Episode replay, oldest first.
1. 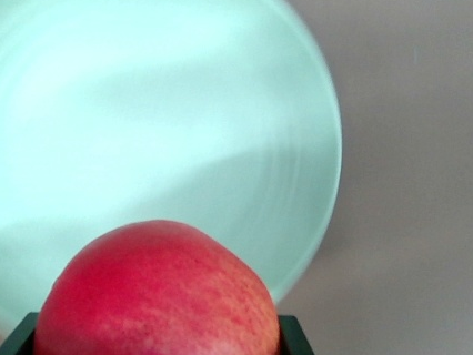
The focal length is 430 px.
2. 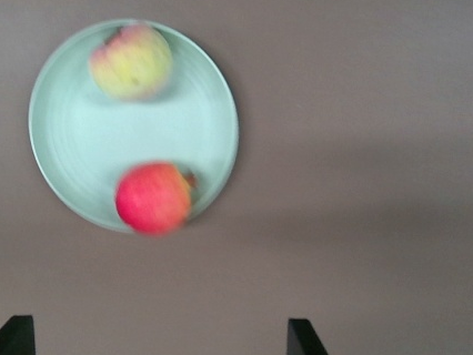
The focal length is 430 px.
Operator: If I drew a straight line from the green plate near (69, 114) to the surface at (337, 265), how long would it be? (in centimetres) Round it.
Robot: approximately 36 cm
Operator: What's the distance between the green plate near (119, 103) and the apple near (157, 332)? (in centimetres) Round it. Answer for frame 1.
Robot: approximately 15 cm
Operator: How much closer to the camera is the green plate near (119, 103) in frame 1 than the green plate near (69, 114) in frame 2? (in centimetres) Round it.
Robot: 23 cm
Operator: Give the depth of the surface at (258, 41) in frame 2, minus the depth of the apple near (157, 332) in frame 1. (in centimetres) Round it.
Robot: 35 cm
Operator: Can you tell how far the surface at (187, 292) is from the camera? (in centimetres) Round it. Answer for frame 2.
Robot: approximately 52 cm
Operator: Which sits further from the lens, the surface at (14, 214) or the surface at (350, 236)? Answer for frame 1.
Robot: the surface at (350, 236)
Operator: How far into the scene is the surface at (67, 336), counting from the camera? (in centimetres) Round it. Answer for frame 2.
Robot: approximately 53 cm
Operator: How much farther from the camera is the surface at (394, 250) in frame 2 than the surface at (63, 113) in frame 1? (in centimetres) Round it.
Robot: 29 cm
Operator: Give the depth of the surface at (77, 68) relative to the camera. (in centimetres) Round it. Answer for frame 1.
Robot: approximately 22 cm
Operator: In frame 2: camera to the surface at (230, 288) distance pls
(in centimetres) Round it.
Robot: approximately 52 cm
